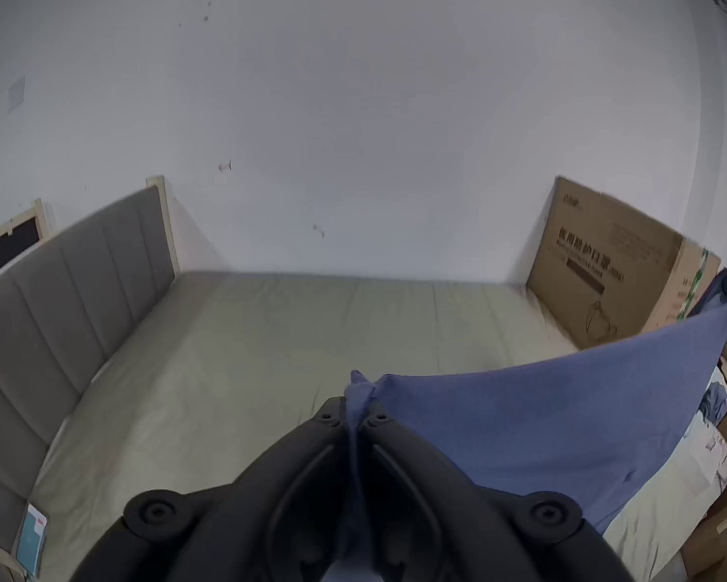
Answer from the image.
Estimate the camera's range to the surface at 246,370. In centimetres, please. Roughly 60.8 cm from the viewpoint.
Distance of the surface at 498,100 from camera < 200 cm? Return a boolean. True
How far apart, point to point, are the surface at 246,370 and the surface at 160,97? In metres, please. Around 0.946 m.
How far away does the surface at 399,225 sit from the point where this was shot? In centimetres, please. That's 97.3 cm.
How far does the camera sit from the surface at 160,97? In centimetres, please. Estimated at 63.1 cm.
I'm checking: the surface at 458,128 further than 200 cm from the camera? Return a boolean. False
